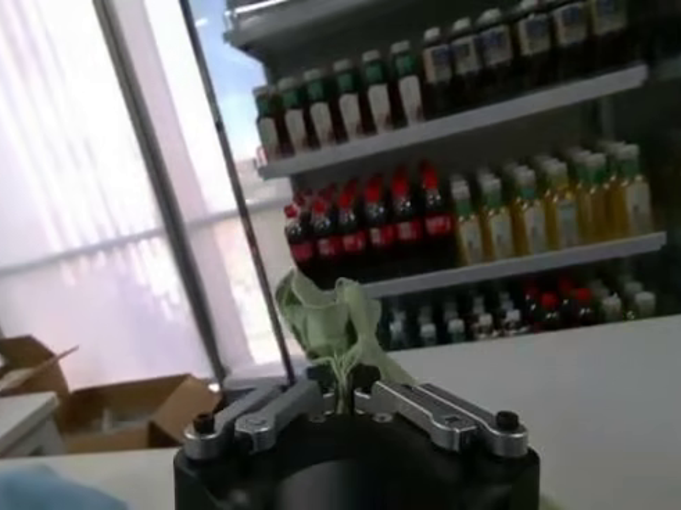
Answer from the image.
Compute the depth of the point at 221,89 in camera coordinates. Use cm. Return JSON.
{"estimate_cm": 159.6}
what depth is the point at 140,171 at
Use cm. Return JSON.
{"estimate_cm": 183.8}
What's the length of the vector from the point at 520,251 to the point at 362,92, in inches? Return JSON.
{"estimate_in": 21.1}
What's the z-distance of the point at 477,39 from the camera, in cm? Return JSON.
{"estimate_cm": 102.2}
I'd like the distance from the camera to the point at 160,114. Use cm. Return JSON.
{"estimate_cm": 177.4}
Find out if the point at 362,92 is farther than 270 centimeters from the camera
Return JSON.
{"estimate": false}
